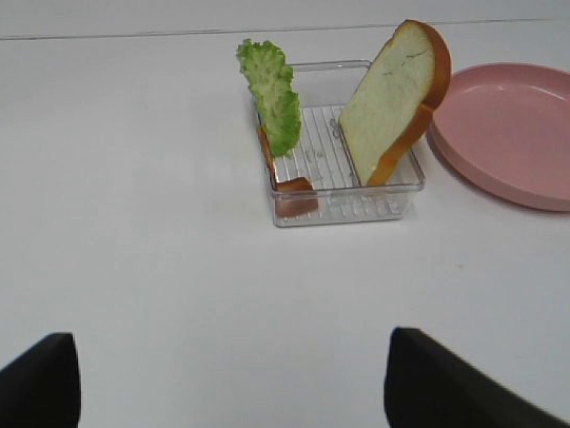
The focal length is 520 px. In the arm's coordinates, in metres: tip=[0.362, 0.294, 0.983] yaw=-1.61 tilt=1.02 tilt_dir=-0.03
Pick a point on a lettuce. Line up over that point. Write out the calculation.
Lettuce: pixel (272, 96)
Where the gripper would land: below the image
Gap right in the image: about 0.043 m
Gap up in the image: about 0.365 m
Image right, in the arm's axes = (cos(yaw), sin(yaw)) = (cos(-1.61), sin(-1.61)) = (-0.039, -0.999)
Image up, in the arm's axes = (-sin(yaw), cos(yaw)) = (0.999, -0.039)
Move = gap right * image right + gap up * image up = 0.043 * (-0.039, -0.999) + 0.365 * (0.999, -0.039) = (0.363, -0.057) m
New position = tip + move = (0.362, 0.294) + (0.363, -0.057) = (0.725, 0.237) m
Length of the move = sqrt(0.363^2 + (-0.057)^2) = 0.367 m
Lined up before the move (within 0.02 m)? 0.367 >= 0.02, so no
